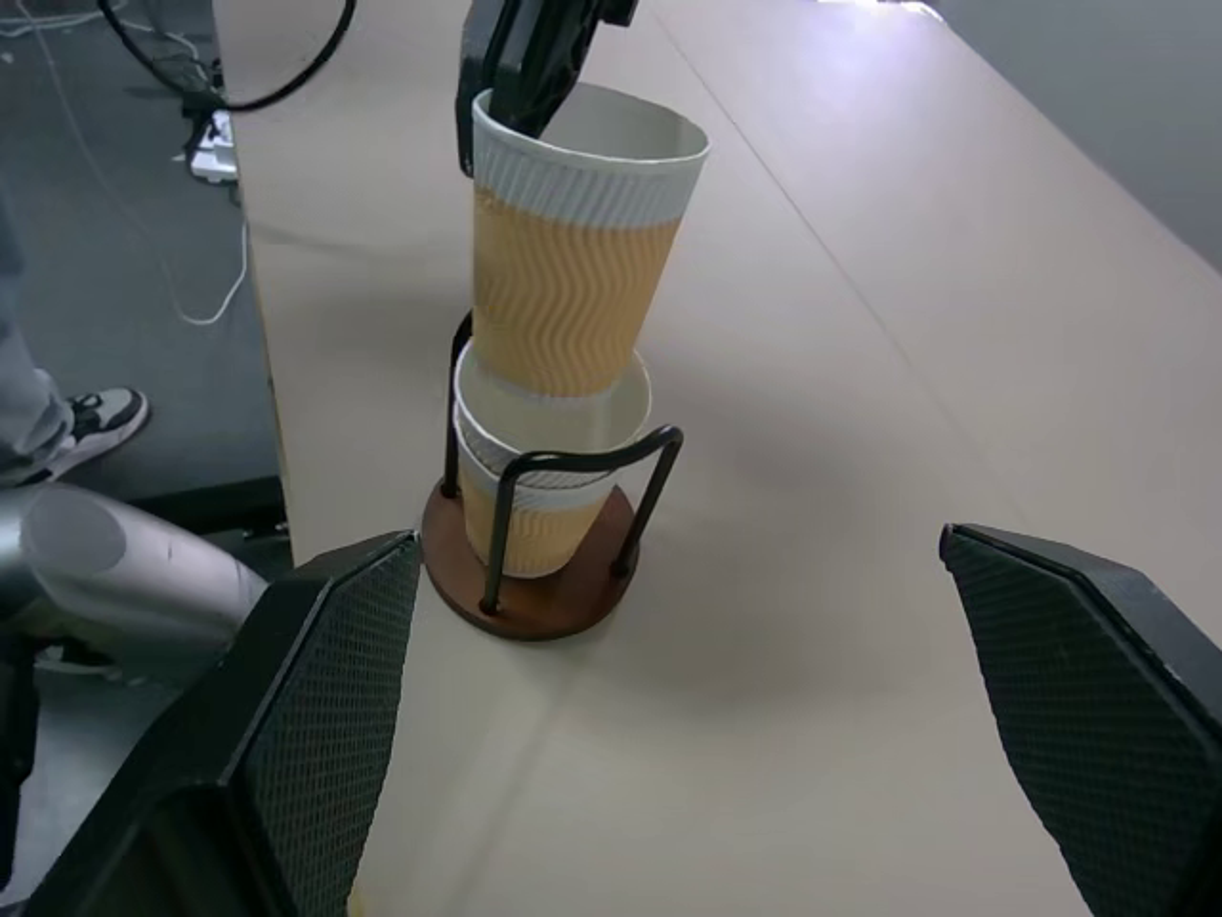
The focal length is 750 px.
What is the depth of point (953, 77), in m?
0.818
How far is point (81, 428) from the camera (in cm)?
107.7
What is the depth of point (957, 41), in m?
0.882
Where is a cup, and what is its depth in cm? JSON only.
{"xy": [579, 205], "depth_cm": 19.0}
